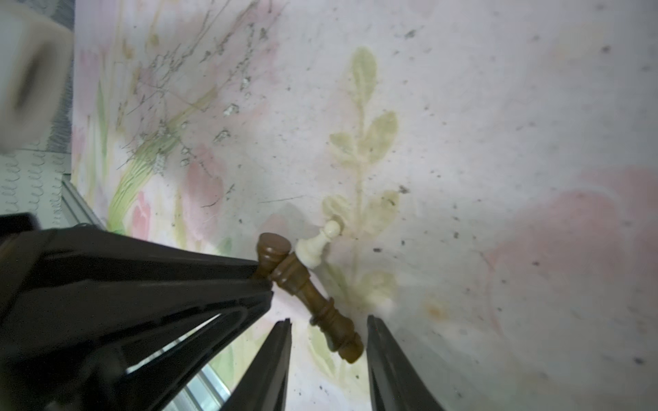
The white pawn — depth? Answer: approx. 11.6 cm
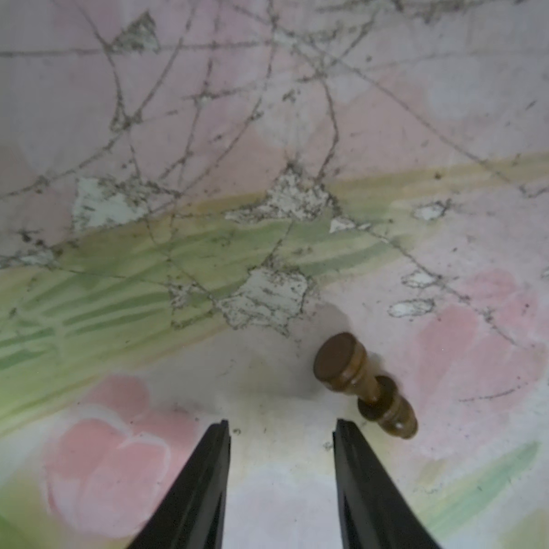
The brown pawn @ (341,368) — depth? Answer: approx. 9.5 cm
